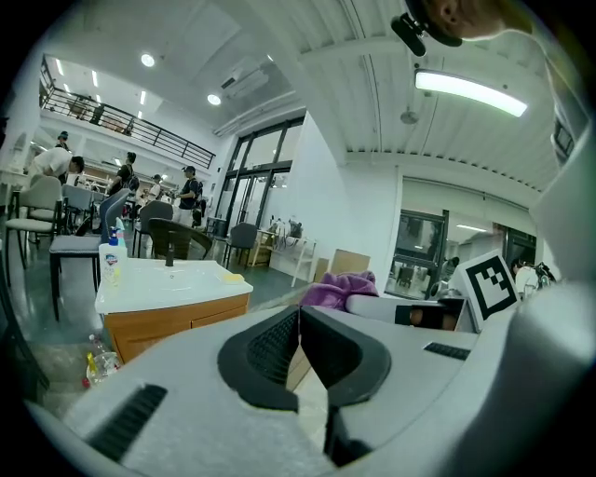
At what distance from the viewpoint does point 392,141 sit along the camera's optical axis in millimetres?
1847

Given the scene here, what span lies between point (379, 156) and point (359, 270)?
2.160 metres

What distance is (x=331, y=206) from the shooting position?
8.830 ft

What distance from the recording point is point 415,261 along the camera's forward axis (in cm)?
202.1

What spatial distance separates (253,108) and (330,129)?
4.160 m

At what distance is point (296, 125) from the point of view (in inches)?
156.24

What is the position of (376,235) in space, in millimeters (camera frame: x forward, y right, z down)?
(2228, 1380, 16)

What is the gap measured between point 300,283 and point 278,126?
523.0cm

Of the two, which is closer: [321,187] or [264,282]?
[264,282]

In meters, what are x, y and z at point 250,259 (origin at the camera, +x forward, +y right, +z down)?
(2.662, -0.900, 0.496)

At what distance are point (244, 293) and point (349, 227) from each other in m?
2.256

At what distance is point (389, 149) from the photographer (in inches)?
81.45

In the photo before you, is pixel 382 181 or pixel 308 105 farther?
pixel 382 181

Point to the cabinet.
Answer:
[167, 321]

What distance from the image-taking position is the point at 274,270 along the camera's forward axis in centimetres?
282.8

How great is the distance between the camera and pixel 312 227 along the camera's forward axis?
9.263 ft

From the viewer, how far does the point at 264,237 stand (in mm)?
2932

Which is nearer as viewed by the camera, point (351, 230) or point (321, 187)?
point (351, 230)
